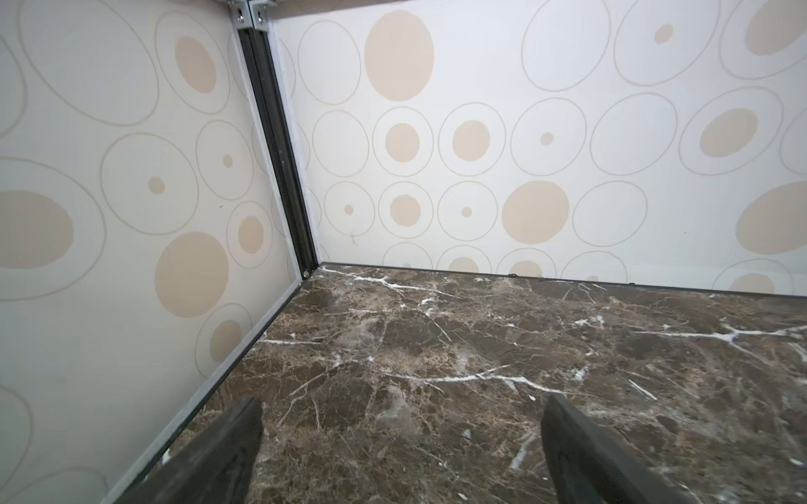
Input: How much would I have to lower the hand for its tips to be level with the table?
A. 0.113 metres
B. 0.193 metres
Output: B
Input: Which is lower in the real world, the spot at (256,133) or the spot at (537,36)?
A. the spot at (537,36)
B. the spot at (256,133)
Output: B
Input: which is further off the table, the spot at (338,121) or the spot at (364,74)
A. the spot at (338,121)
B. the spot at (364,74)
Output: B
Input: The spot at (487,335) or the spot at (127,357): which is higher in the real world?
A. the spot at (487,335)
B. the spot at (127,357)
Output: B
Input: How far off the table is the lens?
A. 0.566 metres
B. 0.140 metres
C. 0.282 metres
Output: C
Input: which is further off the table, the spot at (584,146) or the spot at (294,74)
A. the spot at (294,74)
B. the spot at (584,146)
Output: A
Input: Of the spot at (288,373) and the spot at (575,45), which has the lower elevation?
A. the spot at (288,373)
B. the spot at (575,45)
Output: A
